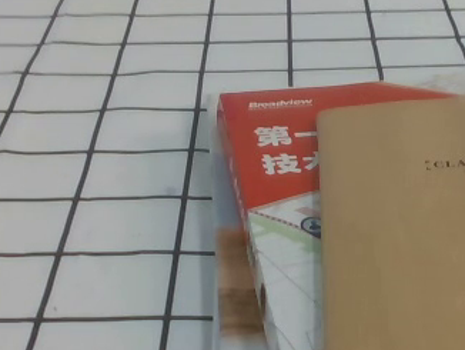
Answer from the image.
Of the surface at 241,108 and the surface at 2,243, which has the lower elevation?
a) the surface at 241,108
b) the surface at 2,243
b)
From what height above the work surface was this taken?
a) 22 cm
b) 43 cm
a)
